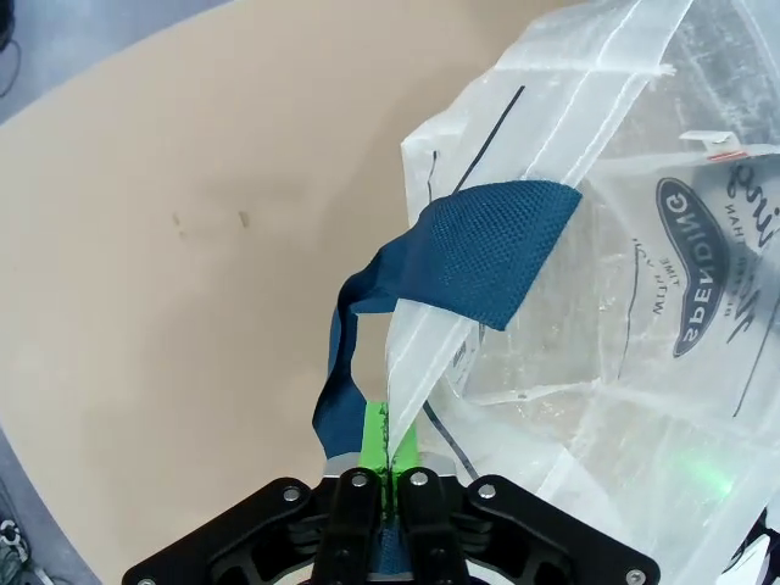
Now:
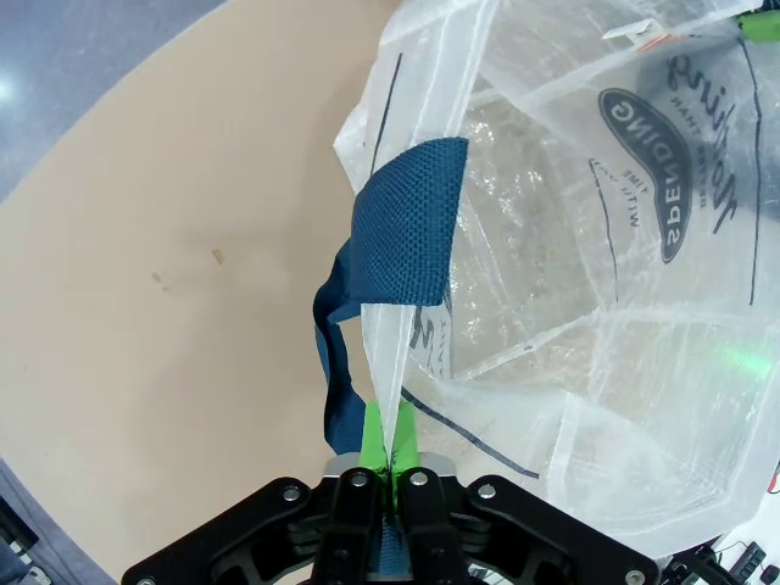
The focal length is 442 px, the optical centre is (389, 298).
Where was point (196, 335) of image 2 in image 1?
[200, 289]
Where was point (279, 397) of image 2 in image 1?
[263, 374]
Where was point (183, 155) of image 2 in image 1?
[240, 107]
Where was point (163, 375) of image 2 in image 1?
[155, 318]
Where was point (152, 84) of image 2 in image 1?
[231, 27]
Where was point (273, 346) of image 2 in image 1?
[272, 323]
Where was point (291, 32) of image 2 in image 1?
[384, 19]
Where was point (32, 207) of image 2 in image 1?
[73, 112]
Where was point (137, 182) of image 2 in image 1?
[186, 119]
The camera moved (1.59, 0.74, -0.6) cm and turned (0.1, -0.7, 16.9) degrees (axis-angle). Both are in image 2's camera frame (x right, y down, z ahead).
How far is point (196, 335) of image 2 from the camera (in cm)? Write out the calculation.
Same point in image 1: (200, 289)
Lens distortion: too large to triangulate
Depth by eye ~ 35.7 cm
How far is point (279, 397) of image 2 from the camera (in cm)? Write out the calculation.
Same point in image 1: (263, 374)
Lens distortion: small
Corrected for the turn = (263, 374) rotated by (-0.1, 0.7, -16.9) degrees = (296, 407)
Shift in x = 296 - 279 = 17 px
Pixels from centre = 296 - 389 = -93 px
Depth = (focal length * move right - pixels from centre * move ahead) / shift = (442 * 1.59 - (-93) * (-0.6)) / 17 = (702.78 - 55.8) / 17 = 646.98 / 17 = 38.1 cm
